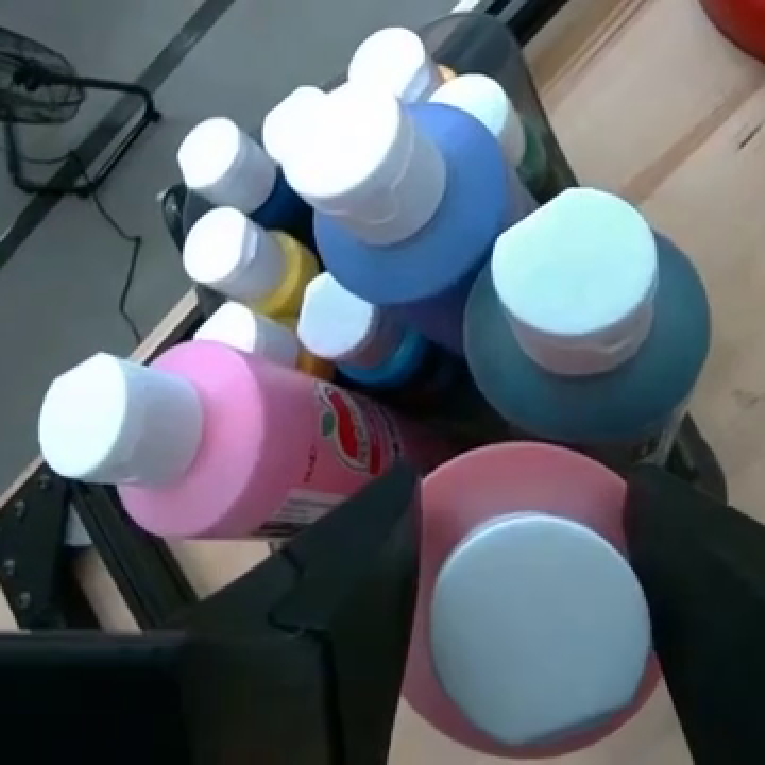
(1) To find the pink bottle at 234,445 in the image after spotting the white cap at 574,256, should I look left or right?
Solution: left
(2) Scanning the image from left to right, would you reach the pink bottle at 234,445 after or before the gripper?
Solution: before
